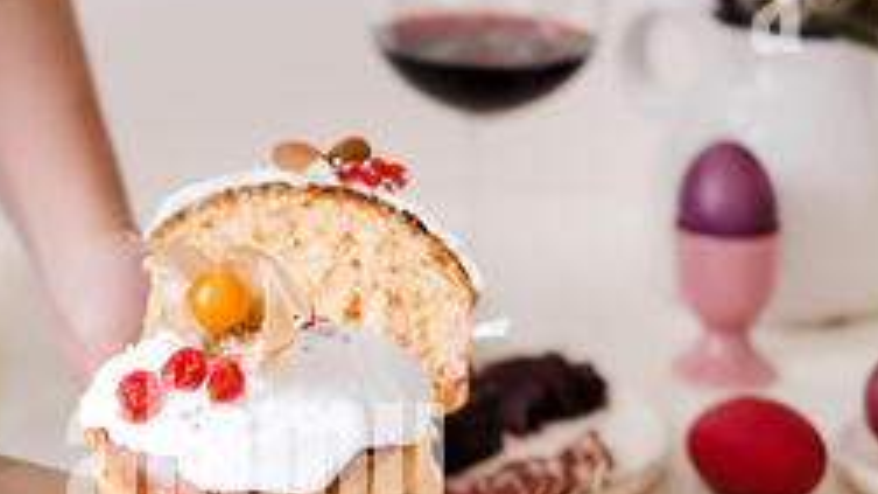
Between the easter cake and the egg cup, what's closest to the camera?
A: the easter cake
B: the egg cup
A: the easter cake

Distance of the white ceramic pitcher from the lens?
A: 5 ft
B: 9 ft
A: 5 ft

